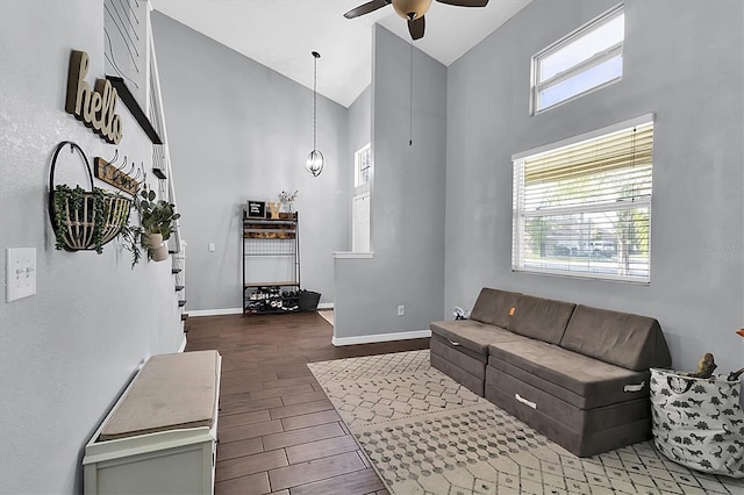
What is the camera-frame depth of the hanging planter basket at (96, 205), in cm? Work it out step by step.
Opposite edges: (72, 141), (72, 252)
Real size across the line of sight ≈ 33.6 cm
Size in pixels = 252 - 141 = 111 px
Focal length ≈ 380 px
Distance from the camera = focal length × real size / size in pixels = 380 × 33.6 / 111 = 115.0 cm
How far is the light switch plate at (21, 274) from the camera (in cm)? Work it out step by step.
Opposite edges: (21, 247), (21, 299)
Real size across the line of sight ≈ 12.6 cm
Size in pixels = 299 - 247 = 52 px
Distance from the camera = focal length × real size / size in pixels = 380 × 12.6 / 52 = 92.1 cm
